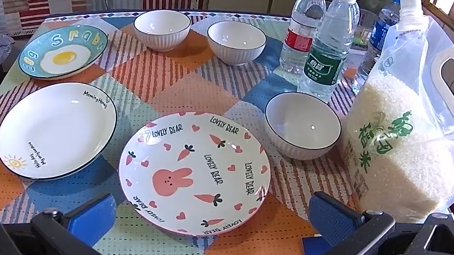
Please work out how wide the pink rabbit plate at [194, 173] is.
Approx. 19.8 cm
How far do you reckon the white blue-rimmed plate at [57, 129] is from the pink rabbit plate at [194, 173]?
Approx. 23.4 cm
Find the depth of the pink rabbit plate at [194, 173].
Approx. 41.3 cm
